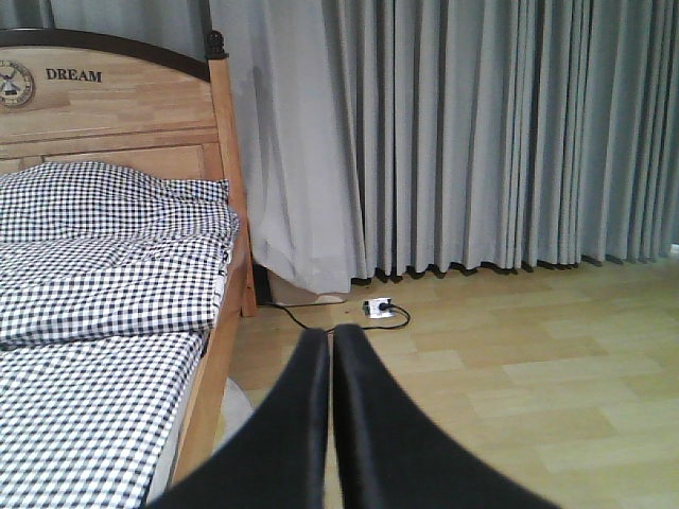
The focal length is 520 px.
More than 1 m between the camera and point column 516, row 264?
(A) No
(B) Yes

(B) Yes

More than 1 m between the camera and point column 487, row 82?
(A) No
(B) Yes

(B) Yes

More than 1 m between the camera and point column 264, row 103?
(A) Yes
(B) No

(A) Yes

